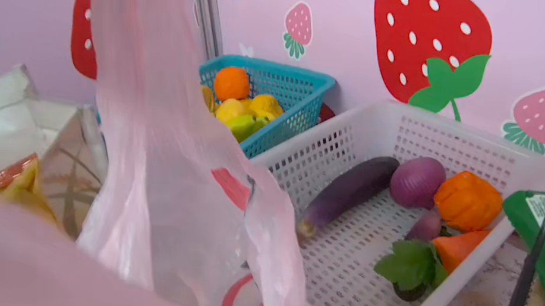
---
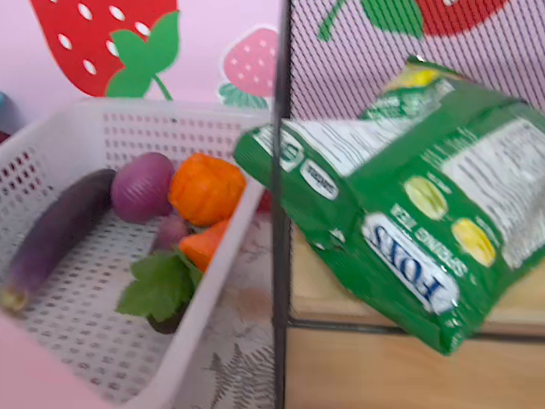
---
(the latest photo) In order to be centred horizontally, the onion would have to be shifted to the right.
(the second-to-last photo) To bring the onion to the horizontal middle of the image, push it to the left.
